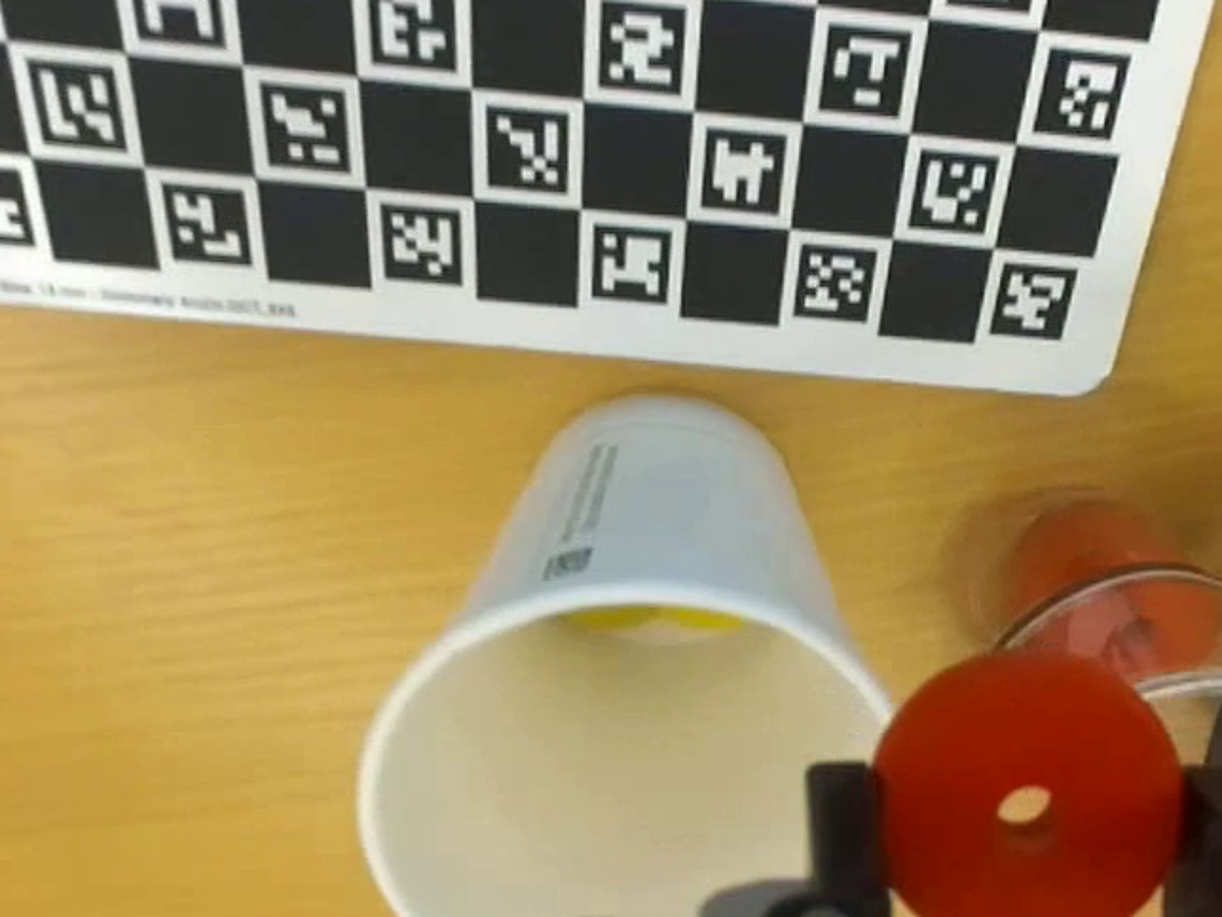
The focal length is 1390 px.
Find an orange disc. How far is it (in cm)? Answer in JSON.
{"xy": [1027, 764], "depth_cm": 15.8}
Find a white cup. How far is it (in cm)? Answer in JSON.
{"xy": [606, 726], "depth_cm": 29.9}
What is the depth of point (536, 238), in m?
0.266
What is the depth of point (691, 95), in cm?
25.2
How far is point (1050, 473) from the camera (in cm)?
30.7
